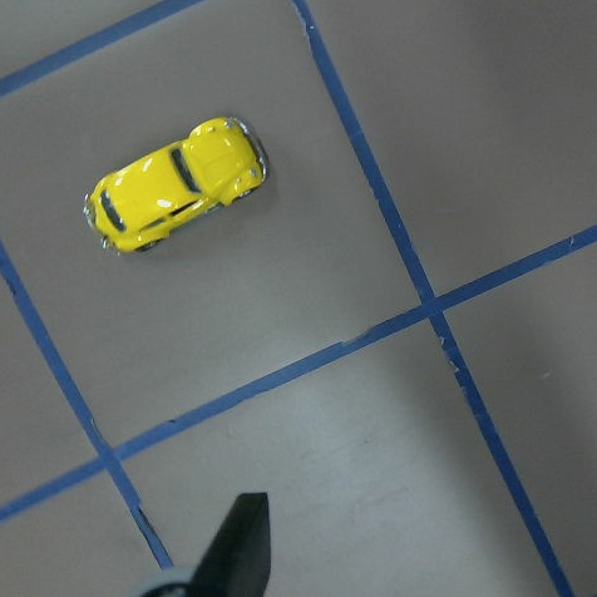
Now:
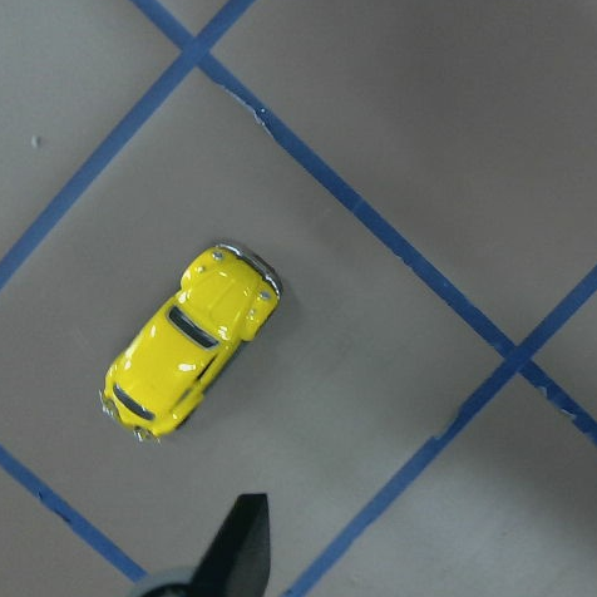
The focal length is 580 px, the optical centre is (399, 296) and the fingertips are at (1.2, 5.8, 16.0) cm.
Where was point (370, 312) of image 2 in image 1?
[330, 222]
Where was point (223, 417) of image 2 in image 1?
[177, 259]
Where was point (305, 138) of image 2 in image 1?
[336, 64]
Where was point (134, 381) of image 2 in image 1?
[119, 197]
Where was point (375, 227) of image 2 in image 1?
[361, 159]
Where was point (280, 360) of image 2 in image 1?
[243, 231]
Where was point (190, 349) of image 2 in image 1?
[175, 187]
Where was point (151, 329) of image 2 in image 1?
[146, 161]
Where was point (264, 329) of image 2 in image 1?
[240, 200]
